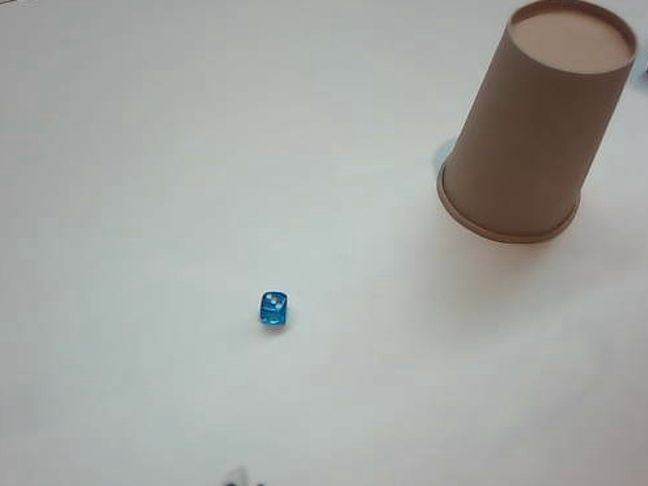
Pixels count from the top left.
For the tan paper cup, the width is 57 mm.
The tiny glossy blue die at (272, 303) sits 264 mm from the camera.
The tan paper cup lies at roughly 273 mm from the camera.
